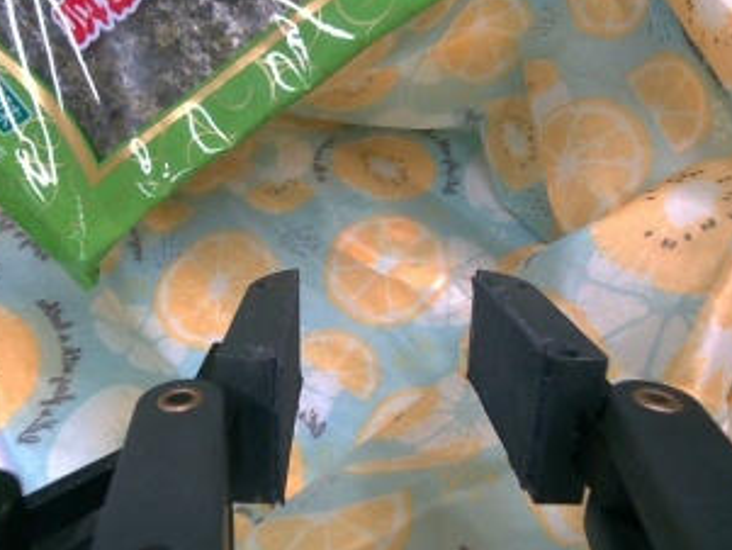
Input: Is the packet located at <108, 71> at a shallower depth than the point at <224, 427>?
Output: No
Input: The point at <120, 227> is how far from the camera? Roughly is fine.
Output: Approximately 12 cm
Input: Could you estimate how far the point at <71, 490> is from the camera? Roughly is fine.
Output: Approximately 6 cm
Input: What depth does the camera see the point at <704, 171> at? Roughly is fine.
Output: Approximately 14 cm
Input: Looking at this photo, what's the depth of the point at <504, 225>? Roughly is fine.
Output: Approximately 23 cm
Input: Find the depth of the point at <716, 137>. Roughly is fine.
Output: Approximately 15 cm
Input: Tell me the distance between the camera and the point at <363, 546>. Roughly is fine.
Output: Approximately 10 cm
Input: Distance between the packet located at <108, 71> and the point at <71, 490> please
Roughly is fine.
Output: Approximately 9 cm
